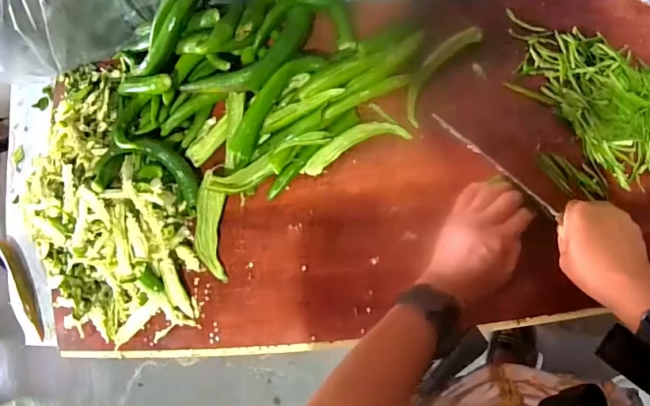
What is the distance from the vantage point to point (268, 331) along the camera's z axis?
1.730ft

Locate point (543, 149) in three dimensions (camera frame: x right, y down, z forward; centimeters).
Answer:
(23.4, -6.0, 48.5)

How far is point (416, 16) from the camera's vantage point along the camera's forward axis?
53.2cm

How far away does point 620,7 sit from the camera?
491 millimetres

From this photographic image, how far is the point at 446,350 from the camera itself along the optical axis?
1.410 ft

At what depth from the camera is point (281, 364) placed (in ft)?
4.107

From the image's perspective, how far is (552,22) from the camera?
50.2 centimetres

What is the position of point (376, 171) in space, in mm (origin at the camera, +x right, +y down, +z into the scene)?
(55, -35, 525)

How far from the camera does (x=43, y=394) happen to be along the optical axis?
4.467 ft

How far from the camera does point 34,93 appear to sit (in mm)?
647

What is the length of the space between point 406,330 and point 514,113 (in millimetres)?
272

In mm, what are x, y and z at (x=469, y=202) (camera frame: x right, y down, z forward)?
(142, -1, 466)

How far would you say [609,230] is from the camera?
1.162ft
